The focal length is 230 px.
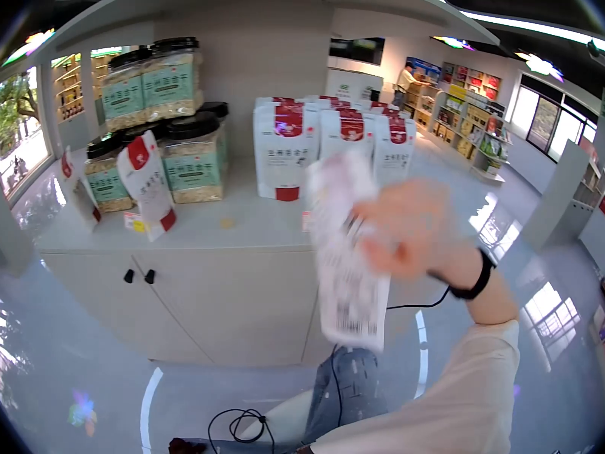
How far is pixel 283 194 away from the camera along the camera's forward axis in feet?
1.654

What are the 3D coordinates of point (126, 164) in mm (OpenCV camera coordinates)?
(-279, -99, 279)

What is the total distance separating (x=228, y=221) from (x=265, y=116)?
0.723 ft

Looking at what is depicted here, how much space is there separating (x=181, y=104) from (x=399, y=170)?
52.5 cm

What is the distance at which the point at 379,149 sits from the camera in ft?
1.587

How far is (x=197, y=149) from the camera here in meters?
0.410

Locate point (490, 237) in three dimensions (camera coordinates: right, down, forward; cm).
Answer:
(499.5, 24.1, 470.0)

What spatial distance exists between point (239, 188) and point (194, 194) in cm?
11.6

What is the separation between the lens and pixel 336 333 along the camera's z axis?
0.241 metres

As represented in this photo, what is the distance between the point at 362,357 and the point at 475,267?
58.4 cm

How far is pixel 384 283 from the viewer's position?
0.200m

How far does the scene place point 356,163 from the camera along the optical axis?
1.596 feet

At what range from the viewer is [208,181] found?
45.4 centimetres

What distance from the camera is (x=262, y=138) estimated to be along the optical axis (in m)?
0.435

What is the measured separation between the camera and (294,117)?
428 mm

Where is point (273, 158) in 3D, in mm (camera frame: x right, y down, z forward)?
(-60, -140, 457)
